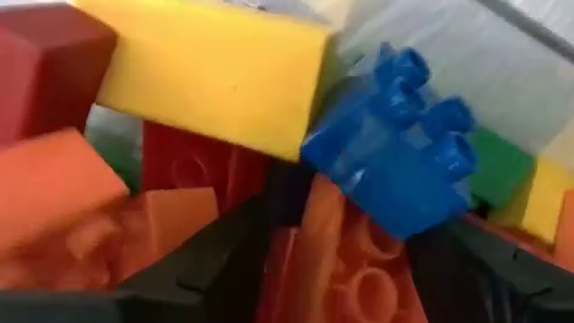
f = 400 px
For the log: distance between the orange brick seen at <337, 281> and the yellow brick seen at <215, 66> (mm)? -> 56 mm
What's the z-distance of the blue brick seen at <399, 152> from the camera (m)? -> 0.08 m
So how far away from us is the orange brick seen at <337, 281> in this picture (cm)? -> 9 cm
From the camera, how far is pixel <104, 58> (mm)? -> 84 mm
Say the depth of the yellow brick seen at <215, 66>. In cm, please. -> 8 cm
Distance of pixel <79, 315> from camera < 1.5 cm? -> No
